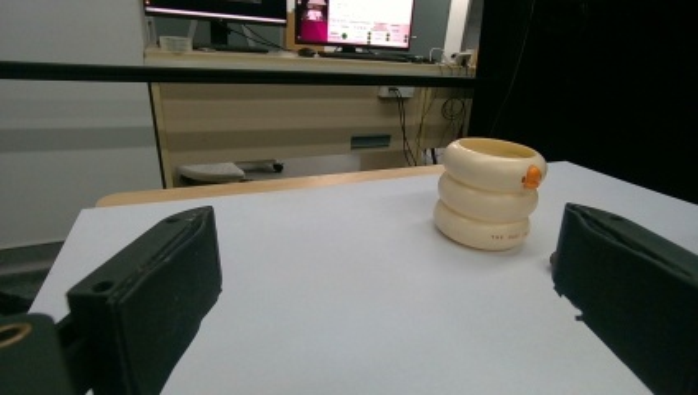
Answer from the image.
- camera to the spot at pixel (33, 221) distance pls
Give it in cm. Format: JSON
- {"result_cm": 125.3}
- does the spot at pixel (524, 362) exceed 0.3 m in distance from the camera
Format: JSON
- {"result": false}
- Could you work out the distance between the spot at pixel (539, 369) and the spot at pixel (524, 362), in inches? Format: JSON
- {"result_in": 0.4}
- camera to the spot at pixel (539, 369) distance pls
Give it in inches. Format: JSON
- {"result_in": 9.2}
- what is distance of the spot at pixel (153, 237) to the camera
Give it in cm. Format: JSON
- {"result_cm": 7.3}
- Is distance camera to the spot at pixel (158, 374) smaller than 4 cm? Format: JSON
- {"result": false}
